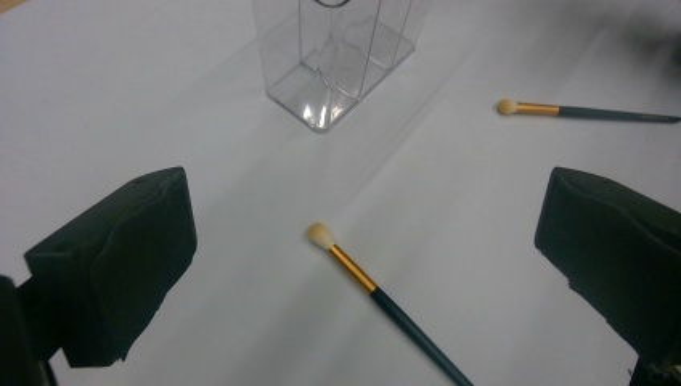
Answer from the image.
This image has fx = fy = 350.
depth order the white table seen at (121, 97) vs the spot at pixel (272, 234) - farther ... the white table seen at (121, 97)
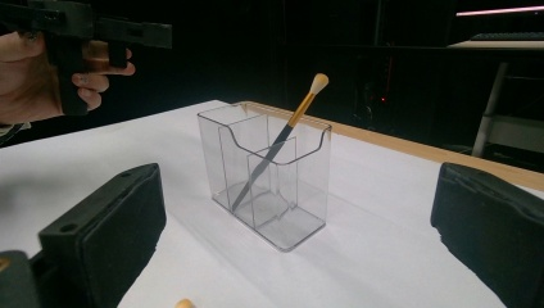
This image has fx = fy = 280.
depth order the spot at pixel (200, 75) vs the holder seen at (282, 217) - farther ... the spot at pixel (200, 75)
